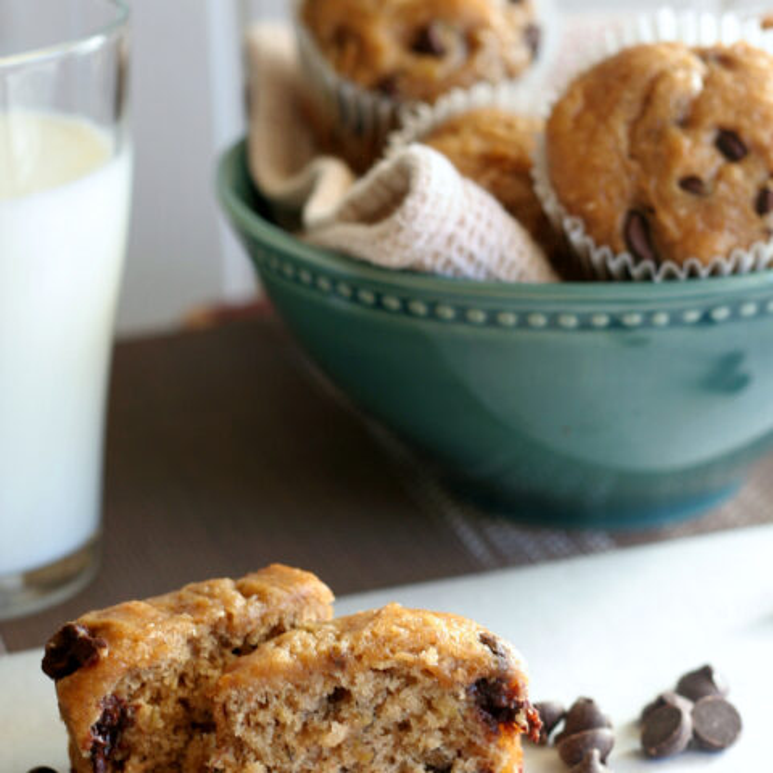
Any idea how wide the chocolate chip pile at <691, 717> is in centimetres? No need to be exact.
2
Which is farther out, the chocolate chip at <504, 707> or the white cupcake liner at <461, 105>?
white cupcake liner
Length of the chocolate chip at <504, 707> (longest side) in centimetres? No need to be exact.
2
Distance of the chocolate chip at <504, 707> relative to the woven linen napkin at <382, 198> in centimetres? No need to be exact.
15
